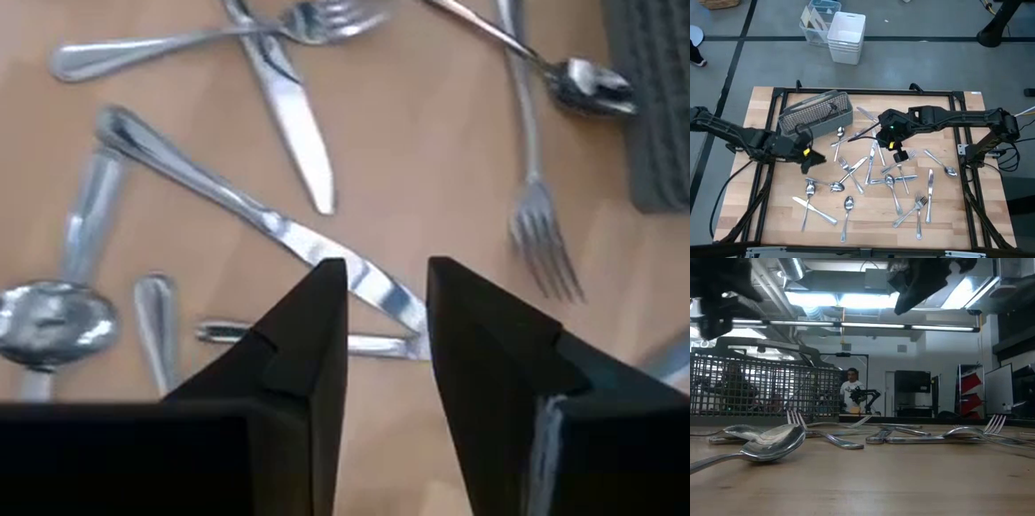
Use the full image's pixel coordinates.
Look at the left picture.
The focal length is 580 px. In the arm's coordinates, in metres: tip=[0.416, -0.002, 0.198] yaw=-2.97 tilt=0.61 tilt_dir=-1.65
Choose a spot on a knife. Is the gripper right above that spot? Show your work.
Knife: pixel (296, 240)
Where the gripper would land: (284, 317)
Error right in the image ≈ 0.006 m
Error up in the image ≈ 0.040 m
Image right, in the arm's axes = (cos(yaw), sin(yaw)) = (cos(-2.97), sin(-2.97)) = (-0.985, -0.171)
Image up, in the arm's axes = (-sin(yaw), cos(yaw)) = (0.171, -0.985)
Move = error right × image right + error up × image up = 0.006 × (-0.985, -0.171) + 0.040 × (0.171, -0.985) = (0.001, -0.040) m
Target = tip + move = (0.416, -0.002) + (0.001, -0.040) = (0.417, -0.042) m
Distance to move = √(0.001² + (-0.040)²) = 0.040 m
Lined up (within 0.02 m)? 0.040 ≥ 0.02, so no
